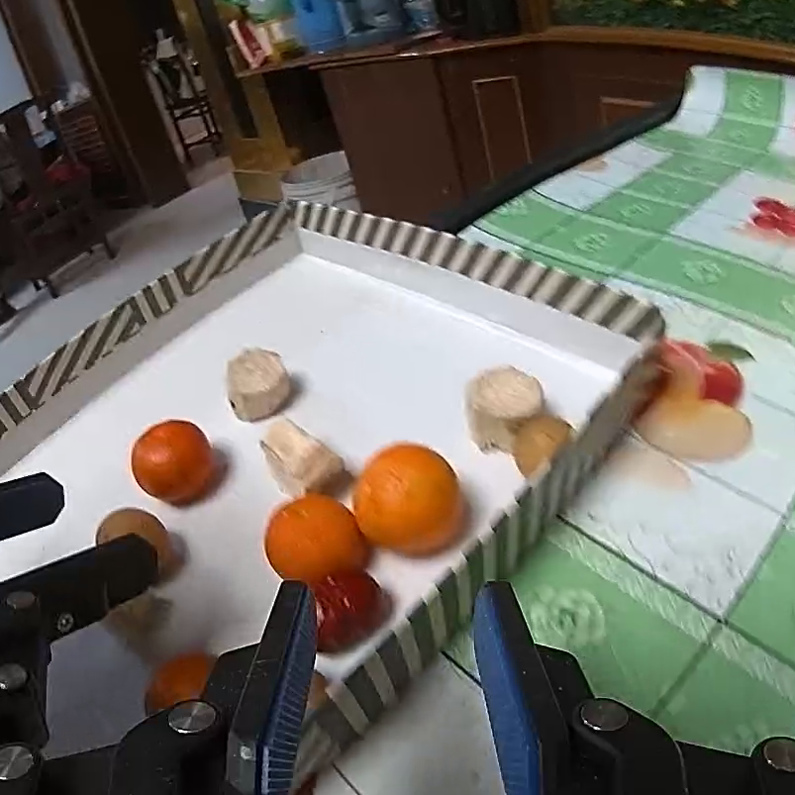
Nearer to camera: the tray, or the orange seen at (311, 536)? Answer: The orange.
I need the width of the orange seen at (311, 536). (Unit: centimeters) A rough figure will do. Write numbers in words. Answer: Three centimetres.
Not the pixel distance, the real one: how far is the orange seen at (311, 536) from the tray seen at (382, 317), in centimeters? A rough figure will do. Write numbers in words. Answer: Fourteen centimetres.
